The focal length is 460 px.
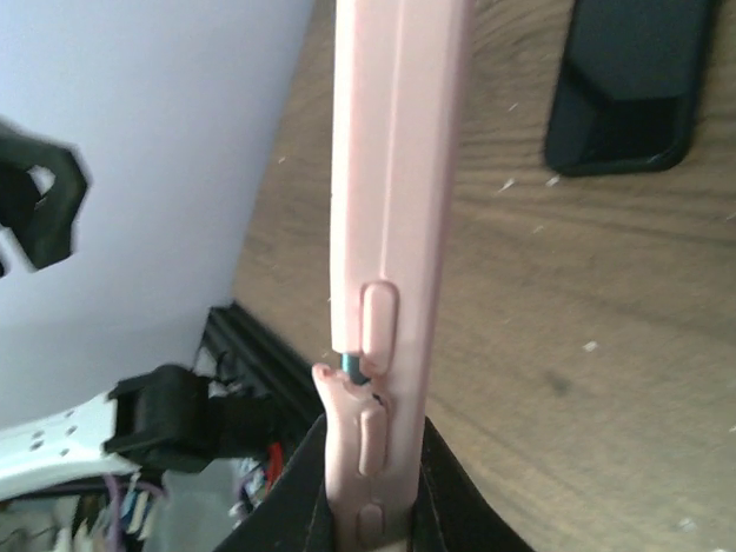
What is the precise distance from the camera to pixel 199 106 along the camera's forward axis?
657 millimetres

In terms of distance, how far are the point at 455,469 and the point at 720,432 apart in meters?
0.18

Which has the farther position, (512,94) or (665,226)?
(512,94)

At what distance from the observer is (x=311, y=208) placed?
0.53 metres

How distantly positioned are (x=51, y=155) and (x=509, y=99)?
0.28 metres

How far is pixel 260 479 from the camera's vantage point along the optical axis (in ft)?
1.56

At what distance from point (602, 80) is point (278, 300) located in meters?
0.40

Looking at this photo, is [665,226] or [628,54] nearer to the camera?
[665,226]

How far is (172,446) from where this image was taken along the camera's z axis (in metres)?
0.39

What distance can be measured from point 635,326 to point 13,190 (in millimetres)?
291

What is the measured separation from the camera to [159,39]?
0.61m

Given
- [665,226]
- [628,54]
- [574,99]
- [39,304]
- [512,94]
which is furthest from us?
[39,304]

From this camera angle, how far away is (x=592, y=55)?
26.2cm

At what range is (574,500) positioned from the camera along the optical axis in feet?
0.76

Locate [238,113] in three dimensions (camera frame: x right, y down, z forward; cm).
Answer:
(-19.5, -24.5, 68.9)

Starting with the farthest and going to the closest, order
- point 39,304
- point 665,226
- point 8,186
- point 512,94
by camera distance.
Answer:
point 39,304
point 512,94
point 665,226
point 8,186

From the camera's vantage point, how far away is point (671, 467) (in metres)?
0.20

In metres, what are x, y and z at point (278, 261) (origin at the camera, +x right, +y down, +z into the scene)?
(-0.110, -0.018, 0.568)

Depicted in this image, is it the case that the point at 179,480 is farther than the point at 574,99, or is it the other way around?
the point at 179,480

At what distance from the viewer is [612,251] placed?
9.51 inches

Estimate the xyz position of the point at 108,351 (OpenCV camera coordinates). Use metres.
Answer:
(-0.381, 0.111, 0.668)

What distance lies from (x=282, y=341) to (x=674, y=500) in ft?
1.29

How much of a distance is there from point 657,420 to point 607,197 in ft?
0.38
